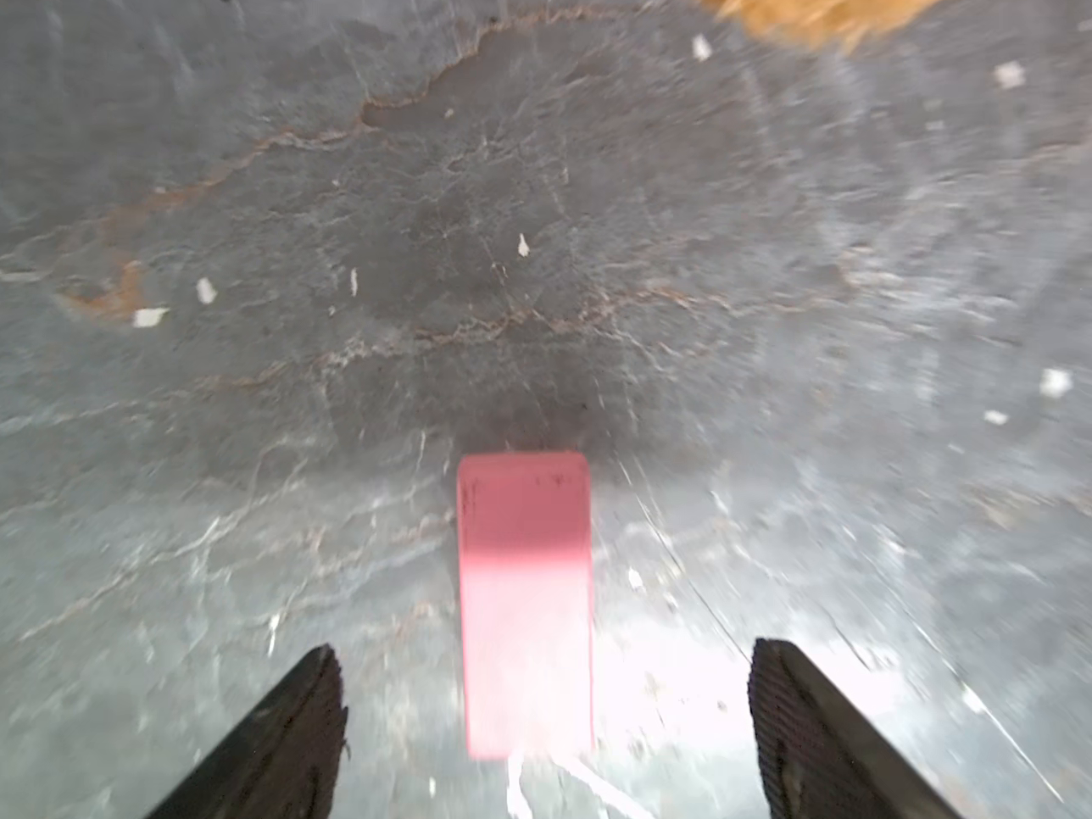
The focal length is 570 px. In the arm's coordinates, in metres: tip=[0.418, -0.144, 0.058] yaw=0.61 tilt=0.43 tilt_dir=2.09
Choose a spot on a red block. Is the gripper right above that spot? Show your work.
Red block: at (526, 493)
Going straight down, the gripper lands at: (545, 613)
Error right in the image: about -0.004 m
Error up in the image: about 0.025 m
Image right, in the arm's axes = (cos(yaw), sin(yaw)) = (cos(0.61), sin(0.61)) = (0.820, 0.573)
Image up, in the arm's axes = (-sin(yaw), cos(yaw)) = (-0.573, 0.820)
Move = error right * image right + error up * image up = -0.004 * (0.820, 0.573) + 0.025 * (-0.573, 0.820) = (-0.018, 0.018) m
New position = tip + move = (0.418, -0.144) + (-0.018, 0.018) = (0.400, -0.126) m
Length of the move = sqrt((-0.018)^2 + 0.018^2) = 0.025 m
Lined up (within 0.02 m)? 0.025 >= 0.02, so no
